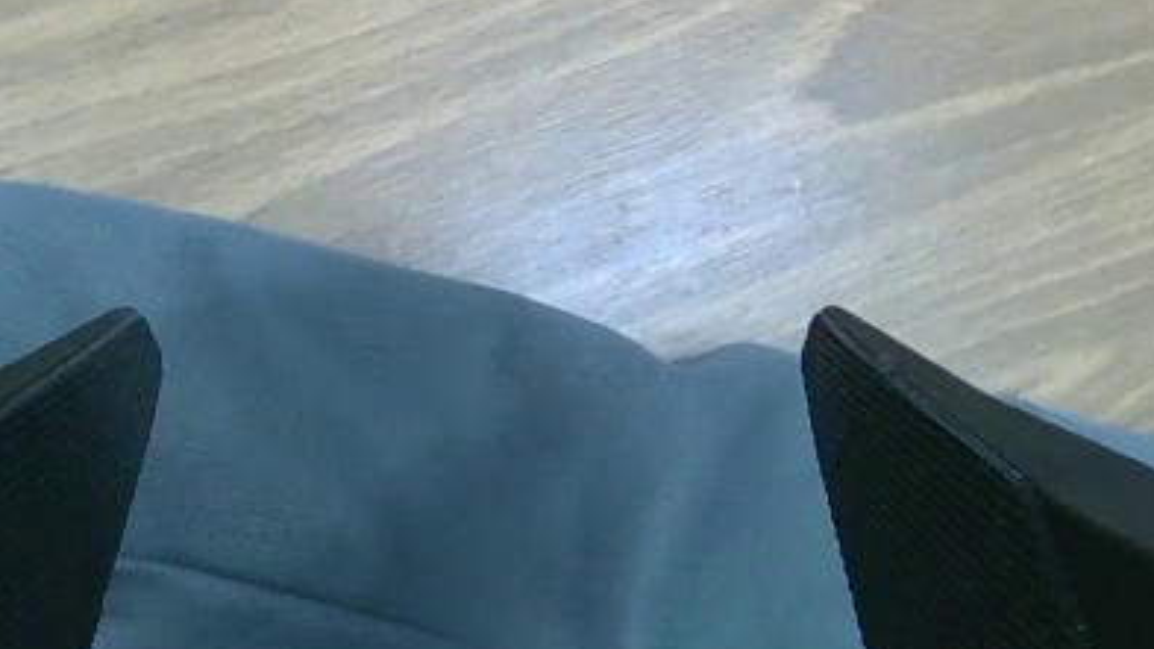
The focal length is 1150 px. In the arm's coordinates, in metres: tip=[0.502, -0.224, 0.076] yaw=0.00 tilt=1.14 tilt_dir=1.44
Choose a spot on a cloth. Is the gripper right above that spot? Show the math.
Cloth: pixel (477, 594)
Where the gripper would land: (404, 371)
Offset right in the image ≈ 0.014 m
Offset up in the image ≈ -0.037 m
Image right, in the arm's axes = (cos(yaw), sin(yaw)) = (cos(0.00), sin(0.00)) = (1.000, 0.000)
Image up, in the arm's axes = (-sin(yaw), cos(yaw)) = (0.000, 1.000)
Move = offset right × image right + offset up × image up = 0.014 × (1.000, 0.000) + (-0.037) × (0.000, 1.000) = (0.014, -0.037) m
Target = tip + move = (0.502, -0.224) + (0.014, -0.037) = (0.516, -0.261) m
Distance to move = √(0.014² + (-0.037)²) = 0.040 m
Lined up (within 0.02 m)? 0.040 ≥ 0.02, so no
